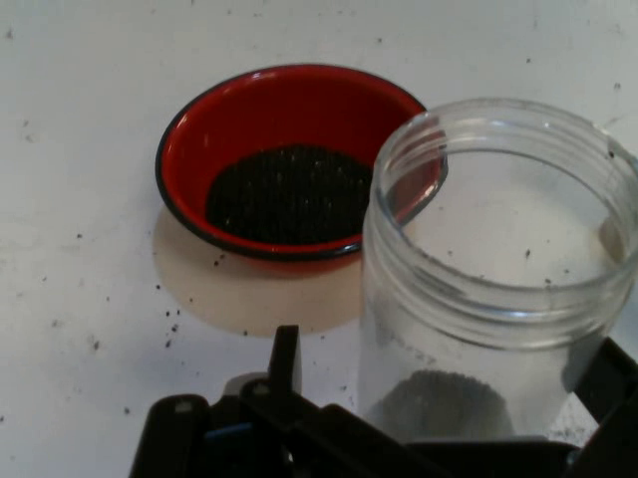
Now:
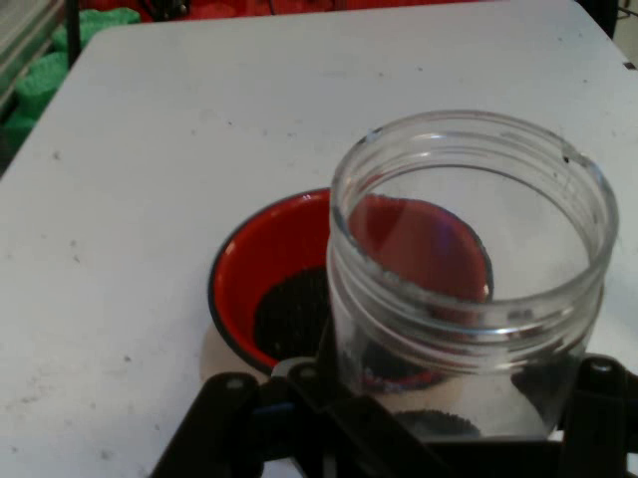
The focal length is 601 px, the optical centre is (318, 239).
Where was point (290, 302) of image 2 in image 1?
[243, 182]
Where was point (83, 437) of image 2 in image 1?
[36, 307]
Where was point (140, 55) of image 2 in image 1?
out of view
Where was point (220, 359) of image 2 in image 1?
[174, 237]
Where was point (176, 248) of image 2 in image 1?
[131, 129]
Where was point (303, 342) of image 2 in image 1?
[254, 219]
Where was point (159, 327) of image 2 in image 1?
[113, 206]
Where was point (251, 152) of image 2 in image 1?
[211, 34]
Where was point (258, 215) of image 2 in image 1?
[210, 91]
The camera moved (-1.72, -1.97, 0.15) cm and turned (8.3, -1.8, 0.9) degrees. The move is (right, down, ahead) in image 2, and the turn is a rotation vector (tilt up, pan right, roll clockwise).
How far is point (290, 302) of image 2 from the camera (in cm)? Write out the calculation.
Same point in image 1: (243, 182)
Lens distortion: small
With the camera's turn undone = (243, 182) rotated by (-8.3, 1.8, -0.9) degrees = (262, 270)
Shift in y = 270 − 302 = -32 px
Pixels from centre = 270 − 239 = 31 px
Depth = (focal length × move down − pixels from centre × move ahead) / shift = (601 × (-1.97) − 31 × 0.15) / (-32) = (-1183.97 − 4.65) / (-32) = -1188.62 / (-32) = 37.1 cm
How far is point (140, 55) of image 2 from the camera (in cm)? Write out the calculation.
Same point in image 1: out of view, so can't triangulate
Depth ≈ 70.8 cm
